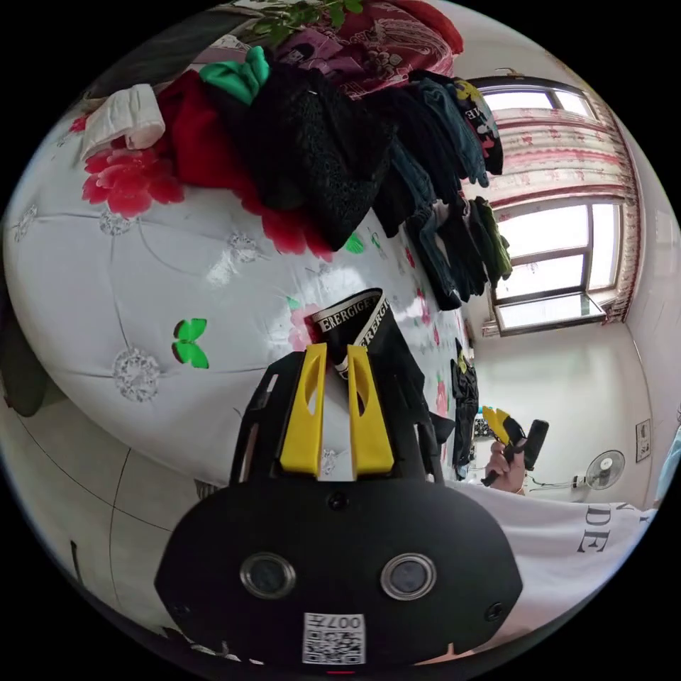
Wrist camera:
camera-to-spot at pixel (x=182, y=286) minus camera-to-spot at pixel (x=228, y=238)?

About -3.9 cm

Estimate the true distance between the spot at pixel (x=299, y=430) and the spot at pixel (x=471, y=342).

About 322.4 cm

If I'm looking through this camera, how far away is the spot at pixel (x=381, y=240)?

About 48.0 cm

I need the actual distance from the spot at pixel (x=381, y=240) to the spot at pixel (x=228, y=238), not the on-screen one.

About 41.7 cm

